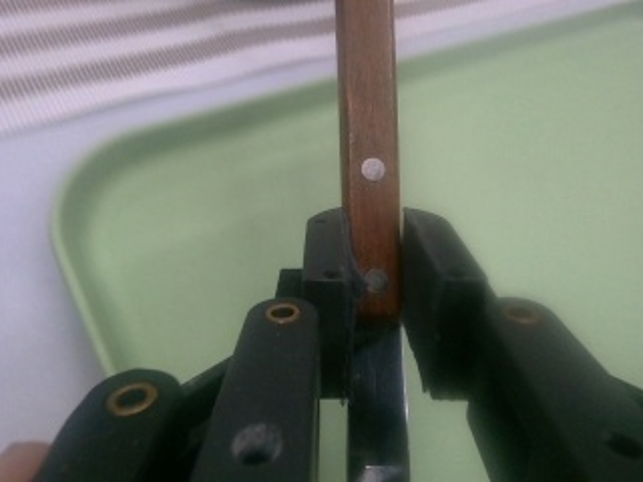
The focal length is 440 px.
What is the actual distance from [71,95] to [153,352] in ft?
0.35

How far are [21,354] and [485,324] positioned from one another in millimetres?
123

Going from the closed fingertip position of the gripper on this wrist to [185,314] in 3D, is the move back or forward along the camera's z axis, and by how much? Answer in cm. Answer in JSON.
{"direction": "forward", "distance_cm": 2.2}

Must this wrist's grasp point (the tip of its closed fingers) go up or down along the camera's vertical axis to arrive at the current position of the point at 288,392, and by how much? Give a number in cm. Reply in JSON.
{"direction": "down", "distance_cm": 1.8}

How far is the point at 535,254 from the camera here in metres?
0.17

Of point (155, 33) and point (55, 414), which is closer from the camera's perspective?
point (55, 414)

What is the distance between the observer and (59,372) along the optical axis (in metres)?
0.12

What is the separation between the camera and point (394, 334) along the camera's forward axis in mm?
96

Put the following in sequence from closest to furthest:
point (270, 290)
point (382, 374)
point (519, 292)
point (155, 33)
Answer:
1. point (382, 374)
2. point (270, 290)
3. point (519, 292)
4. point (155, 33)

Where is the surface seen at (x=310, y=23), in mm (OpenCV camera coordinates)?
(-5, -108, 215)

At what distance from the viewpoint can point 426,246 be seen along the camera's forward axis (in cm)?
8.5

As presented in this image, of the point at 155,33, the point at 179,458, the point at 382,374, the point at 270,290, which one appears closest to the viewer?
the point at 179,458

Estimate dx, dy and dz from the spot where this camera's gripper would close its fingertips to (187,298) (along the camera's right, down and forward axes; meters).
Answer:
(-0.053, 0.016, 0.024)

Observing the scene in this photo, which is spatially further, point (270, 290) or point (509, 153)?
point (509, 153)

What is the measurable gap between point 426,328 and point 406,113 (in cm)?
13.5

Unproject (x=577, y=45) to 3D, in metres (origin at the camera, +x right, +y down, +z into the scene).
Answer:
(0.151, -0.115, 0.252)

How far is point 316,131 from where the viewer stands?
0.18 meters

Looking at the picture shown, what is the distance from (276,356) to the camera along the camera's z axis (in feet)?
0.21

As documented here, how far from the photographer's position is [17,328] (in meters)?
0.12

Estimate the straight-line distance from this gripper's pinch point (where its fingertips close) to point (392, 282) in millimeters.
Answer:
16

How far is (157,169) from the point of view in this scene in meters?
0.15

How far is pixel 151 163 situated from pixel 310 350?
113 mm

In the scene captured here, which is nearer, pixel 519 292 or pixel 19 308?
pixel 19 308

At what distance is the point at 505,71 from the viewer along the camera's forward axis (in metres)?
0.22

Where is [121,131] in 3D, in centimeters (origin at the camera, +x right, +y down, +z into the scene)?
(-7.4, -4.1, 16.2)

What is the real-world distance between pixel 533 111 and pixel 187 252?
18.0 centimetres

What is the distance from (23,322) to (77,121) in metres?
0.08
